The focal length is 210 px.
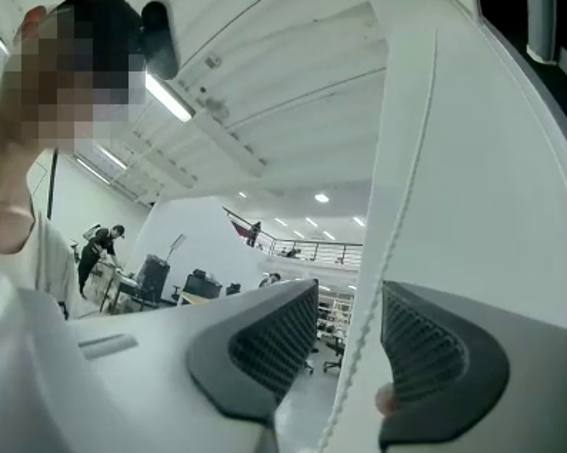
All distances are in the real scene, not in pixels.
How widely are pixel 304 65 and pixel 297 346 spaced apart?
150.5 centimetres

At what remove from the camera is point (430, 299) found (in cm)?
7.8

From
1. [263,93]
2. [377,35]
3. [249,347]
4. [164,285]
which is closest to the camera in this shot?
[249,347]

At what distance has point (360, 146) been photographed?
1.622m

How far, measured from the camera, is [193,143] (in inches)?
101.23

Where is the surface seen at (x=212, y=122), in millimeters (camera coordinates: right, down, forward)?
(-734, -963, 1976)

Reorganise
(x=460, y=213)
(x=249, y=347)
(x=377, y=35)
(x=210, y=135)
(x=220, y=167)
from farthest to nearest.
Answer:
1. (x=220, y=167)
2. (x=210, y=135)
3. (x=377, y=35)
4. (x=460, y=213)
5. (x=249, y=347)

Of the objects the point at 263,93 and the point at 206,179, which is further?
the point at 206,179

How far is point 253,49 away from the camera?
1170 mm

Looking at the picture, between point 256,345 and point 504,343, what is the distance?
3.23 inches

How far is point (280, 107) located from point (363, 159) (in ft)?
2.637

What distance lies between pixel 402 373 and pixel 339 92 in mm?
1531

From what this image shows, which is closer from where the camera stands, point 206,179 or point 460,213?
point 460,213

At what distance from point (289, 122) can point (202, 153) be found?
150.4 centimetres

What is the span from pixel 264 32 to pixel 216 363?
154.7cm

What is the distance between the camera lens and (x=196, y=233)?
15.464ft

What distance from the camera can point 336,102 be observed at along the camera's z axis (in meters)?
1.320

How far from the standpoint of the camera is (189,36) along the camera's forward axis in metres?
1.217

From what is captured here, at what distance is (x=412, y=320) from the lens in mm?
78

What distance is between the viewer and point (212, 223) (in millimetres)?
4906

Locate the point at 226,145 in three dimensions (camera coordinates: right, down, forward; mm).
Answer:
(-608, -796, 2144)

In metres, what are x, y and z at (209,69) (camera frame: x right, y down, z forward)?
(-0.661, -1.175, 1.456)

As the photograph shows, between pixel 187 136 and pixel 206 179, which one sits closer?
pixel 187 136
